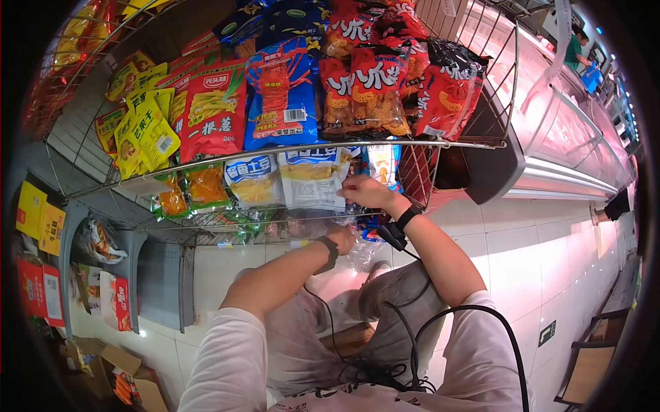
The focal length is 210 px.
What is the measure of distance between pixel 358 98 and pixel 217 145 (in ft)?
0.858

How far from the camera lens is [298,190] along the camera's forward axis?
20.85 inches

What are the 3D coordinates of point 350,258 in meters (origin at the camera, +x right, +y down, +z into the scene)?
(0.073, 0.162, 0.669)

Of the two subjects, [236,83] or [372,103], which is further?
[236,83]

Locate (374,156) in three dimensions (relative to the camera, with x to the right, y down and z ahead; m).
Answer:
(0.130, -0.146, 0.574)

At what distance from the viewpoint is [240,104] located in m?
0.359

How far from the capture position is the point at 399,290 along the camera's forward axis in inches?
16.01

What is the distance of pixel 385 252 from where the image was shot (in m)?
0.946

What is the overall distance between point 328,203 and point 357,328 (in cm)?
57.7

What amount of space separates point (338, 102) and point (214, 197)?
503 mm

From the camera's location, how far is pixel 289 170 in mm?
516

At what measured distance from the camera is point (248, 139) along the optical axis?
0.326 m

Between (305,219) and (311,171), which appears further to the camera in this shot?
(305,219)

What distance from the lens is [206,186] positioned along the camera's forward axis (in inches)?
22.02

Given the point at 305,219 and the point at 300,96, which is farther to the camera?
the point at 305,219

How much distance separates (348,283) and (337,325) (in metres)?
0.208

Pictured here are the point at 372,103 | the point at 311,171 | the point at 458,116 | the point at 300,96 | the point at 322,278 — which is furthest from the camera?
the point at 322,278

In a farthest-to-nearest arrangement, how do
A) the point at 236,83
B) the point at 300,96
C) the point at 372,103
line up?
the point at 236,83
the point at 300,96
the point at 372,103

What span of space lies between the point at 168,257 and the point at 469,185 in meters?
1.291

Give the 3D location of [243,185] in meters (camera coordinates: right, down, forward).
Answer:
(-0.232, -0.061, 0.544)

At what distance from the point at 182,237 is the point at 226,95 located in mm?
674

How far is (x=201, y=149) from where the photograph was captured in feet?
1.089

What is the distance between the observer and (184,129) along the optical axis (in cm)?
32.7
